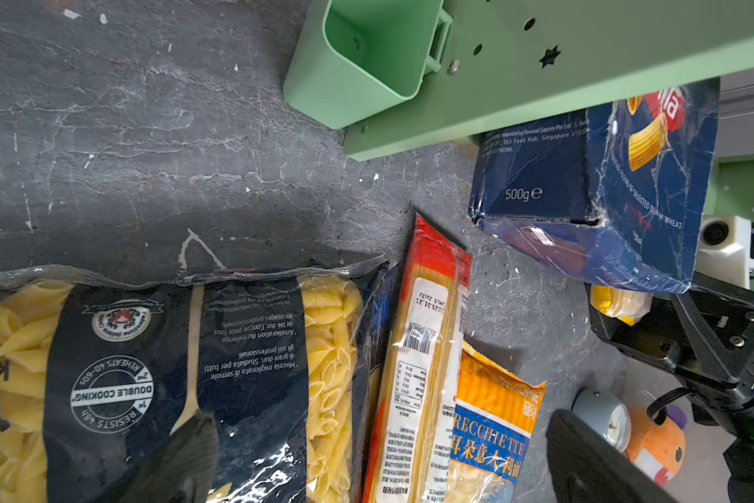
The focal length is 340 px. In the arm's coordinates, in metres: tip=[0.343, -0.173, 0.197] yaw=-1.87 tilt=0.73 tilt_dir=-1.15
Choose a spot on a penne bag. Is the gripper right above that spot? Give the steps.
Penne bag: at (87, 362)
Spot straight below the gripper: (269, 341)
Error right in the picture ≈ -0.076 m
Error up in the picture ≈ 0.001 m
Picture right, in the arm's axes = (cos(yaw), sin(yaw)) = (cos(-1.87), sin(-1.87)) = (-0.295, -0.956)
Picture up, in the arm's axes = (-sin(yaw), cos(yaw)) = (0.956, -0.295)
Move = error right * picture right + error up * picture up = -0.076 * (-0.295, -0.956) + 0.001 * (0.956, -0.295) = (0.023, 0.072) m
New position = tip + move = (0.343, -0.173) + (0.023, 0.072) = (0.366, -0.101) m
Length of the move = sqrt(0.023^2 + 0.072^2) = 0.076 m
Lined up (within 0.02 m)? 0.076 >= 0.02, so no
